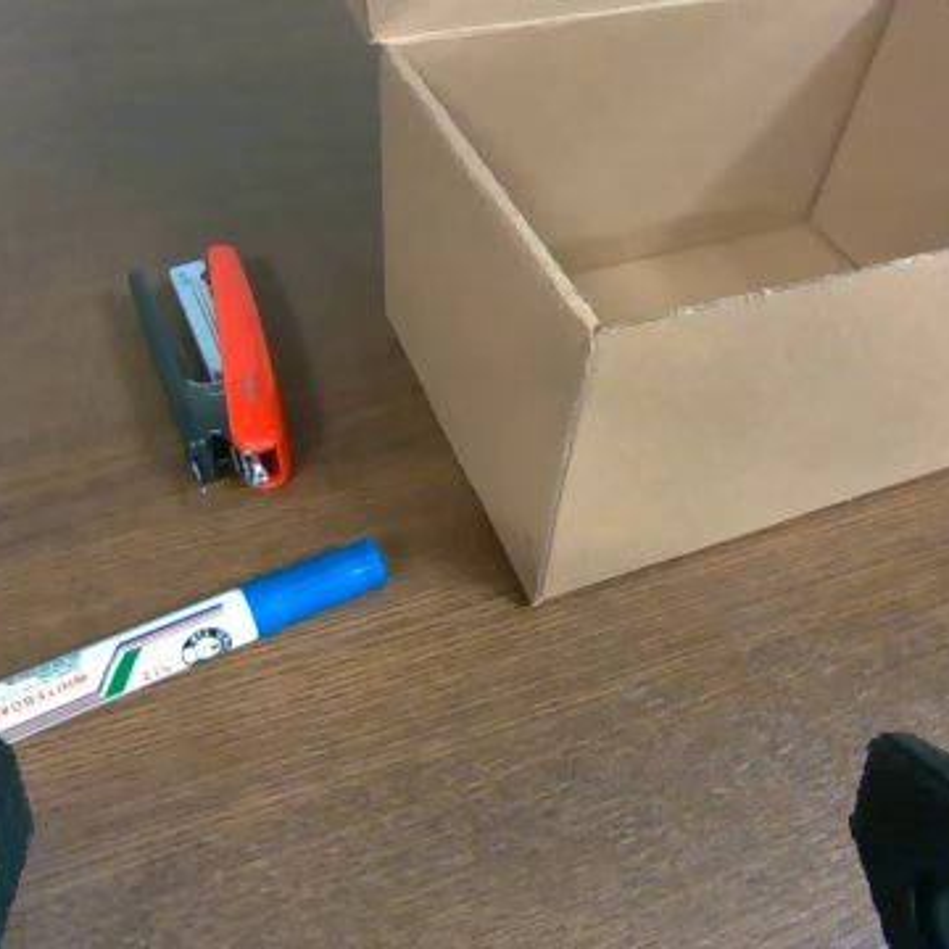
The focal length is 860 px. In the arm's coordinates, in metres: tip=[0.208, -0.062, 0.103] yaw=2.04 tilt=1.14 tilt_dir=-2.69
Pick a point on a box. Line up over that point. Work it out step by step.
Box: pixel (794, 228)
Where the gripper would land: below the picture
Offset right in the picture: about 0.146 m
Offset up in the picture: about 0.273 m
Picture right, in the arm's axes = (cos(yaw), sin(yaw)) = (cos(2.04), sin(2.04)) = (-0.452, 0.892)
Picture up, in the arm's axes = (-sin(yaw), cos(yaw)) = (-0.892, -0.452)
Move = offset right * picture right + offset up * picture up = 0.146 * (-0.452, 0.892) + 0.273 * (-0.892, -0.452) = (-0.310, 0.007) m
Goal = tip + move = (0.208, -0.062) + (-0.310, 0.007) = (-0.102, -0.055) m
Distance to move = sqrt((-0.310)^2 + 0.007^2) = 0.310 m
Lined up to begin with (within 0.02 m)? 0.310 >= 0.02, so no
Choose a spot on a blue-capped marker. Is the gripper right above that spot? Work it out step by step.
Blue-capped marker: pixel (85, 681)
Where the gripper would land: below the picture
Offset right in the picture: about -0.086 m
Offset up in the picture: about 0.060 m
Picture right, in the arm's axes = (cos(yaw), sin(yaw)) = (cos(2.04), sin(2.04)) = (-0.452, 0.892)
Picture up, in the arm's axes = (-sin(yaw), cos(yaw)) = (-0.892, -0.452)
Move = offset right * picture right + offset up * picture up = -0.086 * (-0.452, 0.892) + 0.060 * (-0.892, -0.452) = (-0.015, -0.104) m
Goal = tip + move = (0.208, -0.062) + (-0.015, -0.104) = (0.193, -0.166) m
Distance to move = sqrt((-0.015)^2 + (-0.104)^2) = 0.105 m
Lined up (within 0.02 m)? 0.105 >= 0.02, so no
